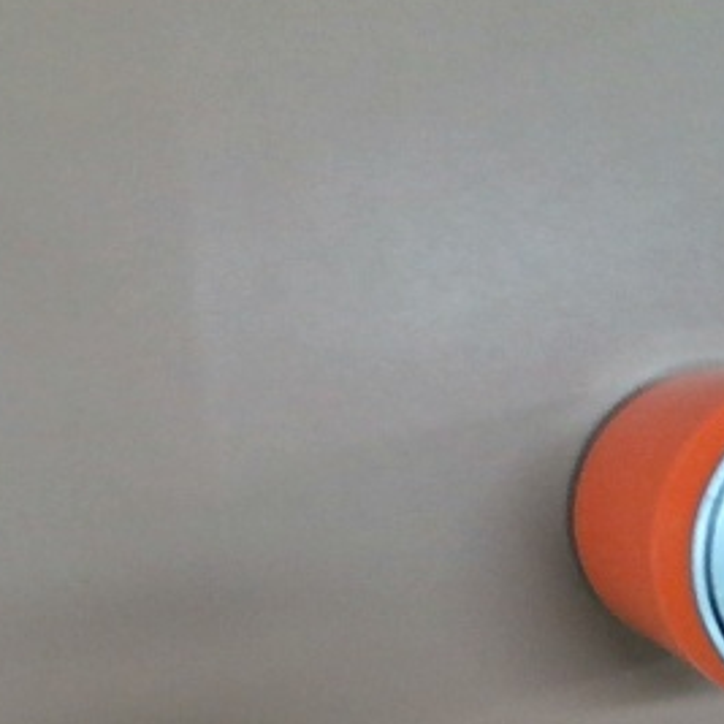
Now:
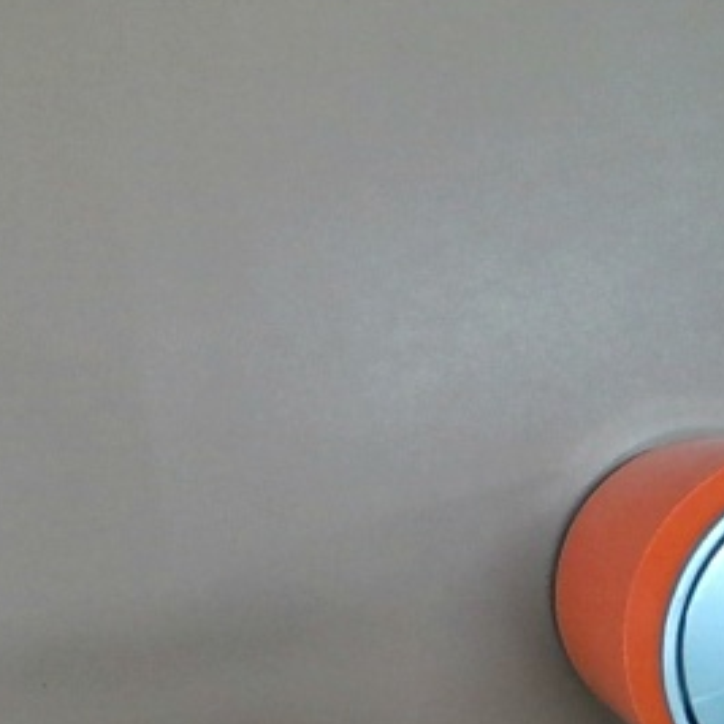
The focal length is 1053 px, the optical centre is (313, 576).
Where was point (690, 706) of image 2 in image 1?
[714, 599]
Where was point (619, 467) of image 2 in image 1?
[639, 394]
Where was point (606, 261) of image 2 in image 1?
[637, 197]
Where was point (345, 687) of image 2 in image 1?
[372, 592]
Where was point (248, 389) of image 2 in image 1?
[293, 303]
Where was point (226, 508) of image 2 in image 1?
[267, 417]
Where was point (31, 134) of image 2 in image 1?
[93, 44]
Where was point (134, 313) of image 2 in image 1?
[186, 225]
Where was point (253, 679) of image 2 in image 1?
[286, 581]
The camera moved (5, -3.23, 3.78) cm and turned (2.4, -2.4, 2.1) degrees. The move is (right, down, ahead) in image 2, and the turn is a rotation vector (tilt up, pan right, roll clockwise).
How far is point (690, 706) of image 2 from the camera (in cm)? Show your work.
Match in image 1: (714, 599)
Lens distortion: small
Corrected for the turn = (714, 599) rotated by (-2.4, 2.4, -2.1) degrees = (767, 628)
Disparity in y = 628 − 706 = -78 px
Pixels from centre = 628 − 576 = 52 px
Depth = (focal length × move down − pixels from centre × move ahead) / disparity = (1053 × (-3.23) − 52 × 3.78) / (-78) = (-3401.19 − 196.56) / (-78) = -3597.75 / (-78) = 46.1 cm
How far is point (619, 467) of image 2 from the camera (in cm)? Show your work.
Match in image 1: (639, 394)
Lens distortion: small
Corrected for the turn = (639, 394) rotated by (-2.4, 2.4, -2.1) degrees = (679, 424)
Disparity in x = 679 − 619 = 60 px
Pixels from centre = 679 − 313 = 366 px
Depth = (focal length × move right − pixels from centre × move ahead) / disparity = (1053 × 5 − 366 × 3.78) / 60 = (5265 − 1383.48) / 60 = 3881.52 / 60 = 64.7 cm
